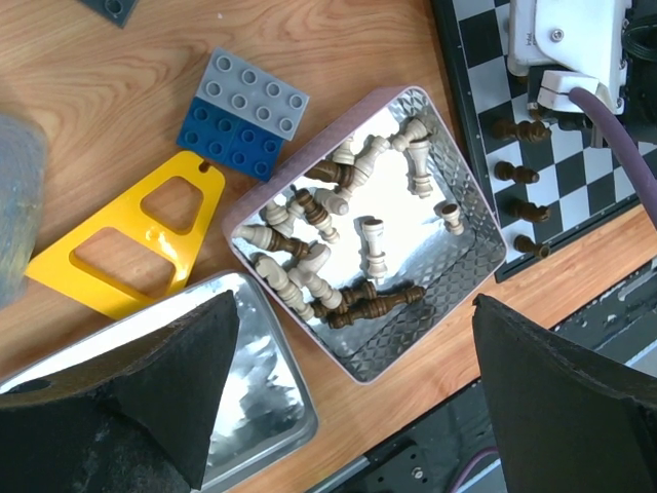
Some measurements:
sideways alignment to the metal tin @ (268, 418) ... Left 3 inches.
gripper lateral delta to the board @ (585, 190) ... Right 9 inches.
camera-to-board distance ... 17 inches.
